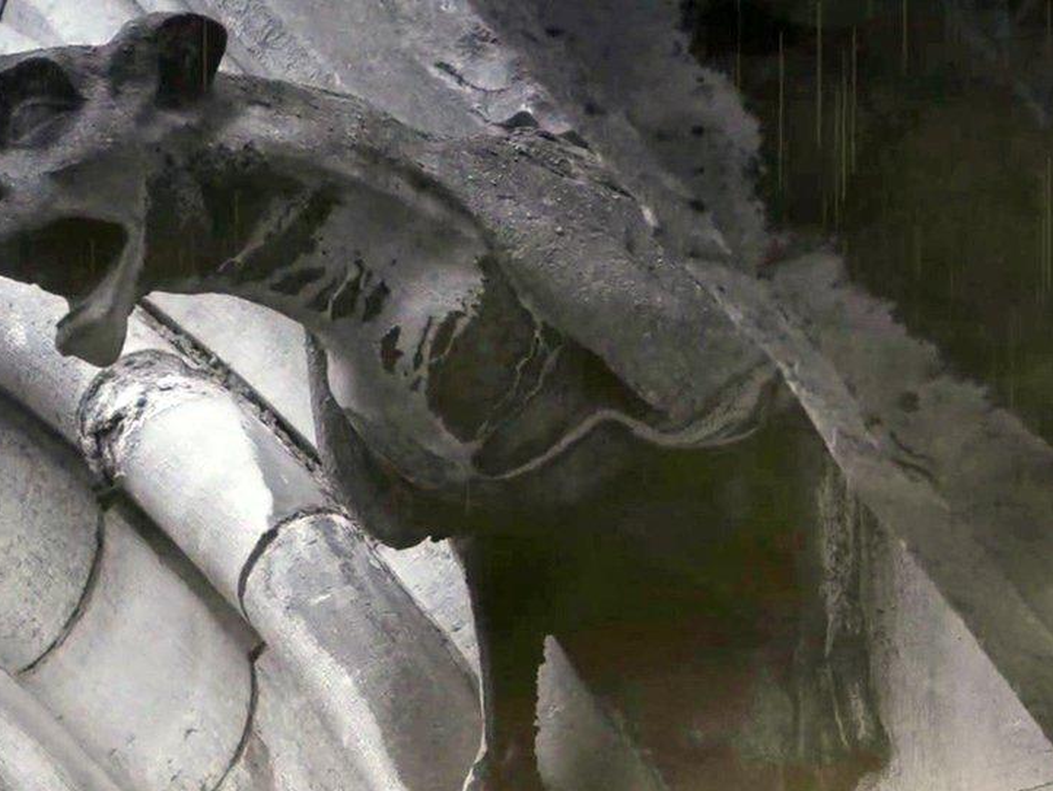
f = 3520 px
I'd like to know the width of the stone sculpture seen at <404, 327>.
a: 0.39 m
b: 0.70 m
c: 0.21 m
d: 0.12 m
a: 0.39 m
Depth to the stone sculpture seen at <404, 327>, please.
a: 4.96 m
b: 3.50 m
b: 3.50 m
